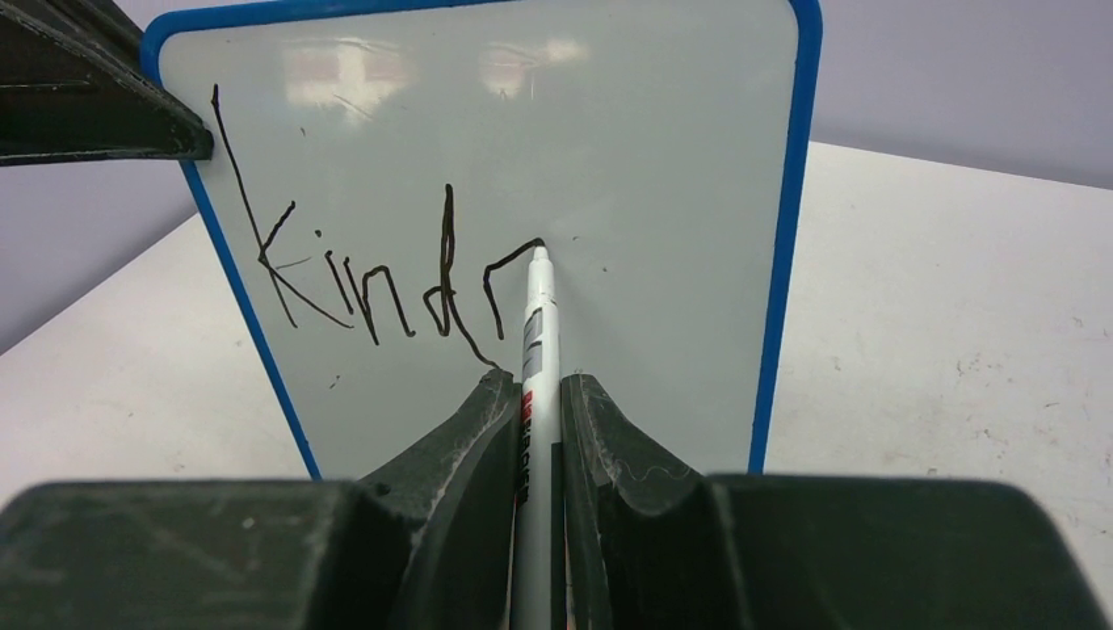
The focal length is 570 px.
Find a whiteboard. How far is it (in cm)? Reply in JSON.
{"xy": [439, 134], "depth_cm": 18.2}
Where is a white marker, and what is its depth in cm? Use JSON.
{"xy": [538, 517], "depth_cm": 10.4}
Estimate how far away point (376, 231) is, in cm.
20.5
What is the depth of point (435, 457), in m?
0.086
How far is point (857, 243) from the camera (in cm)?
47.9
